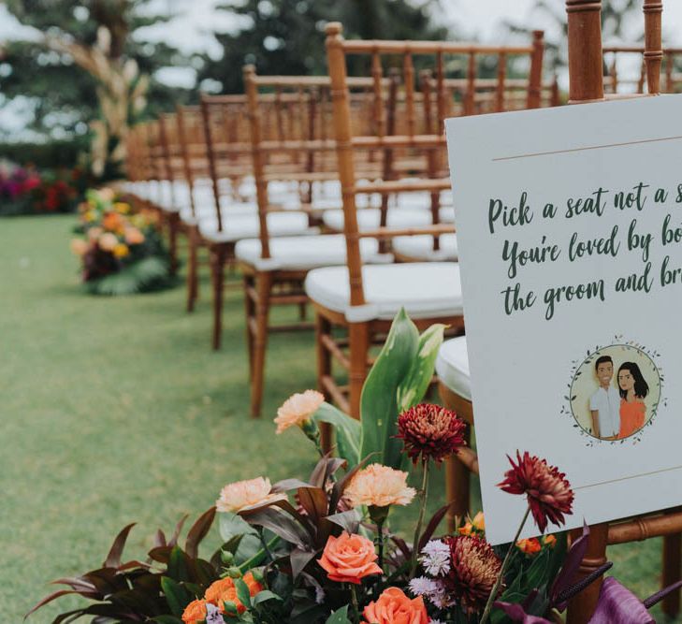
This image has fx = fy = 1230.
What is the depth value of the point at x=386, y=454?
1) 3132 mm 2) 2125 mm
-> 2
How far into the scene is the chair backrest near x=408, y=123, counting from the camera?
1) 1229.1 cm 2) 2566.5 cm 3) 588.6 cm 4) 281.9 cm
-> 4
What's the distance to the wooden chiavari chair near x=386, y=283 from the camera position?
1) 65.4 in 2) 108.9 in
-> 2
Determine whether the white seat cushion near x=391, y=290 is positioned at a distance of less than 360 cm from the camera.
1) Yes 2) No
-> 1
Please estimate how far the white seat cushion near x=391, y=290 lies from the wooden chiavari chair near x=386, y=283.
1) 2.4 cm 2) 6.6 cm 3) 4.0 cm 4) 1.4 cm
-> 2
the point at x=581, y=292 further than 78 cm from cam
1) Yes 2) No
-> 1
